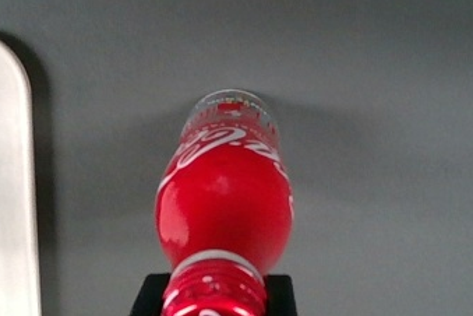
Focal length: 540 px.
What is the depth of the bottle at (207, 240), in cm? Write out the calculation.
Physical span ~ 4.2 cm
Endpoints: (160, 242), (287, 237)
Span in the image = sqrt((287 - 160)**2 + (242 - 237)**2) = 127 px
Depth = focal length * physical span / span in the image = 540 * 4.2 / 127 = 17.9 cm
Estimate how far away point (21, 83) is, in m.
0.277
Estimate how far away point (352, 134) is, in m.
0.298
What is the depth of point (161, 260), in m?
0.314
